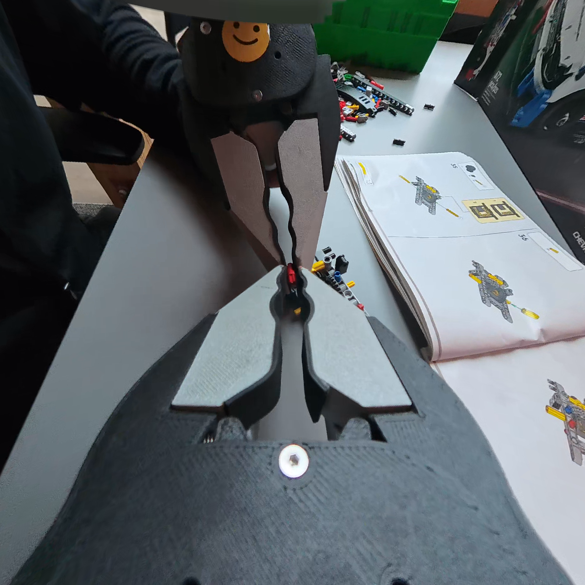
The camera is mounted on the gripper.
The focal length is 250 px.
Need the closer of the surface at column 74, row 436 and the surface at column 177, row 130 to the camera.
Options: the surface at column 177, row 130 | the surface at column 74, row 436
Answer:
the surface at column 74, row 436
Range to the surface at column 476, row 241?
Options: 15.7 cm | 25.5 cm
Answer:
25.5 cm
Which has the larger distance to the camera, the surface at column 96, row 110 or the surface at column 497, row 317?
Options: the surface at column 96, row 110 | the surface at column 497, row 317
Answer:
the surface at column 96, row 110
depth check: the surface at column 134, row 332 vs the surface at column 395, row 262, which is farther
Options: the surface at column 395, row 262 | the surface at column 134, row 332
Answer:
the surface at column 395, row 262
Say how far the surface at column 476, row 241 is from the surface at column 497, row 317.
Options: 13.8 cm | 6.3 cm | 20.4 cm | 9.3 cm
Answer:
9.3 cm
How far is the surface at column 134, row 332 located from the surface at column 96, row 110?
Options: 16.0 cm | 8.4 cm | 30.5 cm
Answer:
30.5 cm
